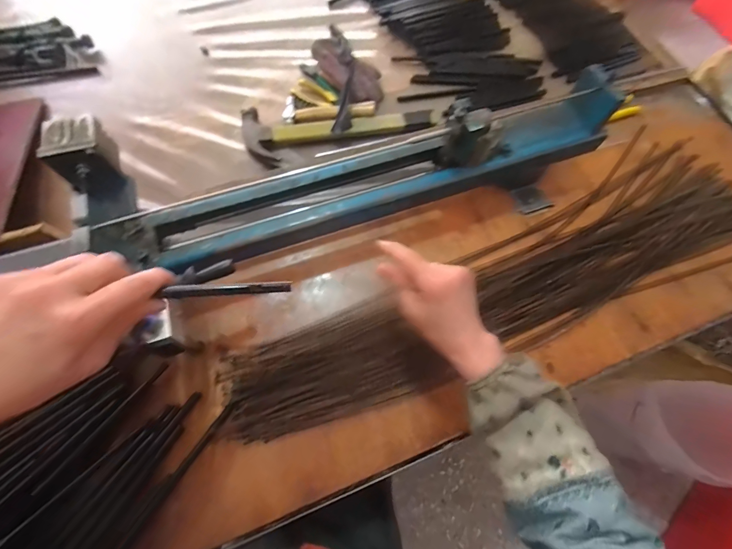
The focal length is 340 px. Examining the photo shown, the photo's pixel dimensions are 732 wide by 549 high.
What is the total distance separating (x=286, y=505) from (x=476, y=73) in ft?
2.552

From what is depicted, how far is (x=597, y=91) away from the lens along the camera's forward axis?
0.469m

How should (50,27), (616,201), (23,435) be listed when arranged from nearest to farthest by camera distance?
(23,435) < (616,201) < (50,27)

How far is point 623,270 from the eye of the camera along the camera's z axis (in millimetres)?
493

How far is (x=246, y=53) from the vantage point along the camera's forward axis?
0.673 meters

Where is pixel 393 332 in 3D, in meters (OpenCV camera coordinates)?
(0.036, 0.076, 0.441)

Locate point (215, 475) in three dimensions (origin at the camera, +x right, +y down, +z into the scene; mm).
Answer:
(-169, 225, 379)

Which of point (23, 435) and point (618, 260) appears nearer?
point (23, 435)

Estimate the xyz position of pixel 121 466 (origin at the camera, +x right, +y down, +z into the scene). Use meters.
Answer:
(-0.269, 0.212, 0.373)

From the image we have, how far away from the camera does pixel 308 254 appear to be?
506 mm

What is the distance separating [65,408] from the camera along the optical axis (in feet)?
1.230

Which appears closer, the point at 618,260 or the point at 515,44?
the point at 618,260

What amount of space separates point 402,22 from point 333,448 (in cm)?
75.9

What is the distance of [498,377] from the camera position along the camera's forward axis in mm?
312

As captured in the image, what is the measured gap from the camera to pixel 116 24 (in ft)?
2.698

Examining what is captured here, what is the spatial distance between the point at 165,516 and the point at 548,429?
395mm

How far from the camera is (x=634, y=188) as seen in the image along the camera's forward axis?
568 mm

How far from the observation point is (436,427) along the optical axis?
0.414m

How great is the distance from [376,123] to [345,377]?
0.417 metres

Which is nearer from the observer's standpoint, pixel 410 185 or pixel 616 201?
pixel 410 185

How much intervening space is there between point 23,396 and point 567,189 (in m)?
0.691

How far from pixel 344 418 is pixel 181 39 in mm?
792

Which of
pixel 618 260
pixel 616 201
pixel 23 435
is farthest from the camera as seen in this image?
pixel 616 201
